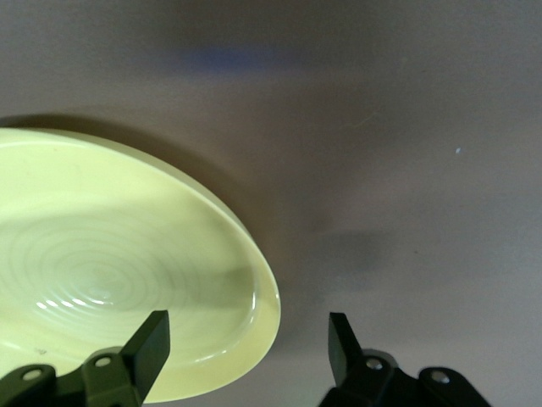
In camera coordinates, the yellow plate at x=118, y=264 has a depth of sixteen centimetres.
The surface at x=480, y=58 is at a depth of eleven centimetres.
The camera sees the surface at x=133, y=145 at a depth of thirteen centimetres.
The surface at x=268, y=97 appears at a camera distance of twelve centimetres.
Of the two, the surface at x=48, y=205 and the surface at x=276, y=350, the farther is the surface at x=276, y=350.
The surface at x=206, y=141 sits thirteen centimetres from the camera.
